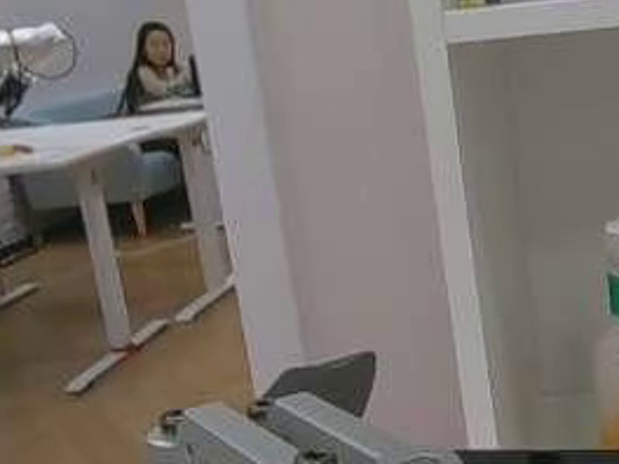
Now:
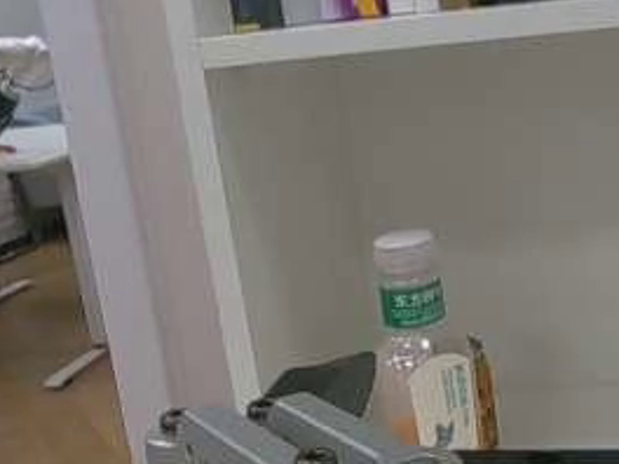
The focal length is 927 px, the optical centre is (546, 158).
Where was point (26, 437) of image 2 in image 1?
[53, 442]
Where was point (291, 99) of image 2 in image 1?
[484, 82]
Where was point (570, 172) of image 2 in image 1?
out of view
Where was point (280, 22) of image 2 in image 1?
out of view
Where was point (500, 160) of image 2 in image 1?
out of view
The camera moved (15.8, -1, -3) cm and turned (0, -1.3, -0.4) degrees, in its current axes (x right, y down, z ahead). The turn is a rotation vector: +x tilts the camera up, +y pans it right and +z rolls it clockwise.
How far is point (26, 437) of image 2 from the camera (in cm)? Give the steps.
Match in image 1: (53, 442)
Lens distortion: small
With the camera's turn undone = (53, 442) rotated by (0, 1.3, 0.4) degrees = (78, 435)
Disparity in x = 78 - 26 = 52 px
Pixels from centre = 78 - 546 = -468 px
Depth = (focal length × move right - pixels from centre × move ahead) / disparity = (927 × 15.8 - (-468) × (-3)) / 52 = (14646.6 - 1404) / 52 = 13242.6 / 52 = 254.7 cm
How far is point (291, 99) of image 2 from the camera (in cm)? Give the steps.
Match in image 1: (484, 82)
Lens distortion: small
With the camera's turn undone = (484, 82) rotated by (0, 1.3, 0.4) degrees = (506, 82)
Disparity in x = 506 - 291 = 215 px
Pixels from centre = 506 - 546 = -40 px
Depth = (focal length × move right - pixels from centre × move ahead) / disparity = (927 × 15.8 - (-40) × (-3)) / 215 = (14646.6 - 120) / 215 = 14526.6 / 215 = 67.6 cm
